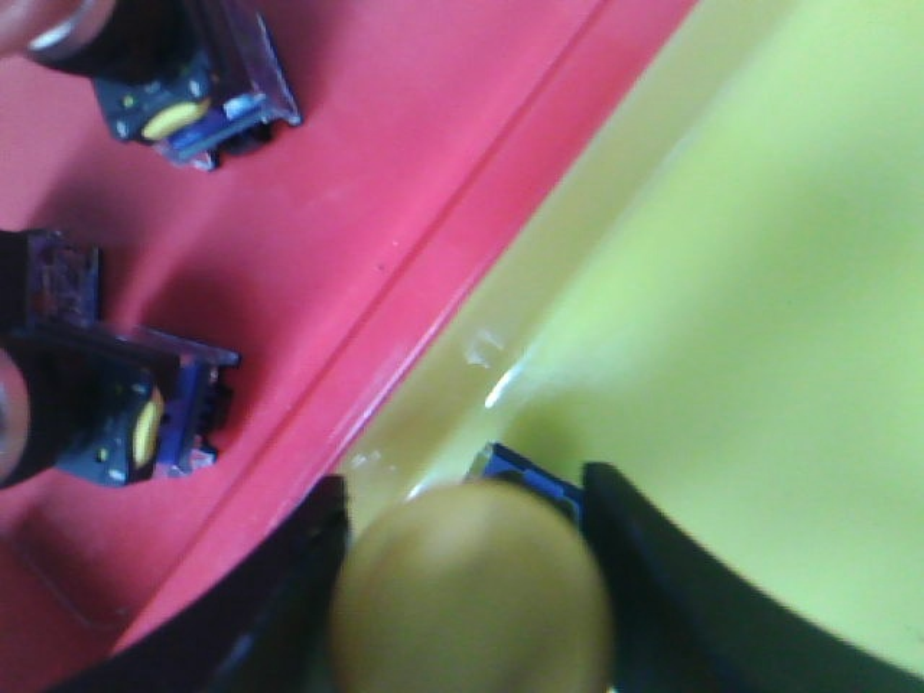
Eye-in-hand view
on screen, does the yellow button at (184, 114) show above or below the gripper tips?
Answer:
The yellow button at (184, 114) appears above the gripper tips in the image.
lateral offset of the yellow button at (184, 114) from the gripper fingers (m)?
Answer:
To line the gripper up with the yellow button at (184, 114), it needs to move 0.059 m left.
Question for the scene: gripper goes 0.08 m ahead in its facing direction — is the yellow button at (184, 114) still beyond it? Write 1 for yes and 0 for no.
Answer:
0
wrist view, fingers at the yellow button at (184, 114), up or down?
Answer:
To face the yellow button at (184, 114) head-on, the arm should shift in its camera frame up.
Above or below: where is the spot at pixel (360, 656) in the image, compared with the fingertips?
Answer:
In the image, the spot at pixel (360, 656) is below the fingertips.
